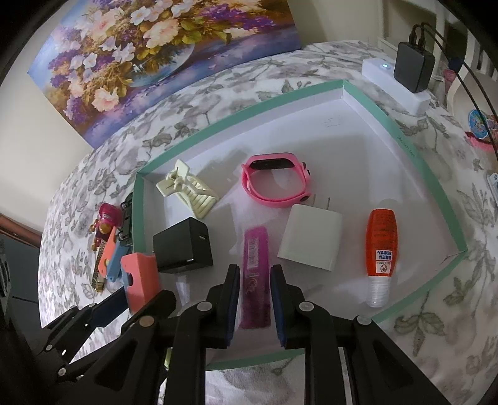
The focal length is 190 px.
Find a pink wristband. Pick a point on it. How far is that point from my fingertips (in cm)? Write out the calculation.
Where the fingertips would meet: at (253, 272), depth ≈ 12.9 cm
Pink wristband: at (274, 160), depth ≈ 16.8 cm
Forward = object depth − fingertip depth = 16.8 − 12.9 = 3.9 cm
Right of the fingertips ≈ 1.9 cm
Down from the fingertips ≈ -9.0 cm
Distance = √(forward² + right² + down²) = √(3.9² + 1.9² + (-9.0)²) = 10.0 cm
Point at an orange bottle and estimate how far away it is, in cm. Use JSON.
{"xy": [381, 245], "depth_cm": 11.7}
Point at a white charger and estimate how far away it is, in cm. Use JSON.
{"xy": [313, 231], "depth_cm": 12.9}
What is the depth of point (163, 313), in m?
0.118
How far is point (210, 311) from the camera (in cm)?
7.6
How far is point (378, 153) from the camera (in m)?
0.159
